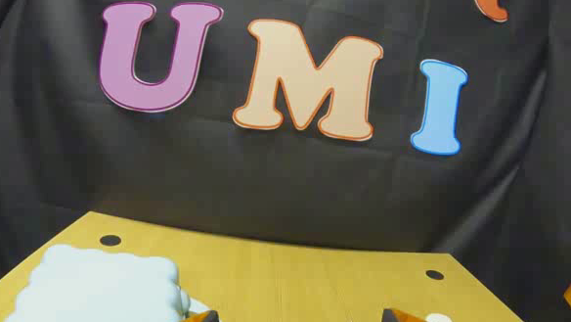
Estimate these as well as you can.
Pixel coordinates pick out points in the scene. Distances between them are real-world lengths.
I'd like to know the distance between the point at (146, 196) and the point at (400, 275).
28.2 inches.
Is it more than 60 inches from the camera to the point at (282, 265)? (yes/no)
No.
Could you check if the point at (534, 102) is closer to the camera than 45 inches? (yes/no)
Yes.
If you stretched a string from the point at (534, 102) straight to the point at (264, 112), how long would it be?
33.3 inches.
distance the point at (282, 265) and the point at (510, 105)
33.0 inches.
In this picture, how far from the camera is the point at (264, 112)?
28.2 inches.
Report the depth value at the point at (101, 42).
25.1 inches.
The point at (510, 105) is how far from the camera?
29.4 inches.
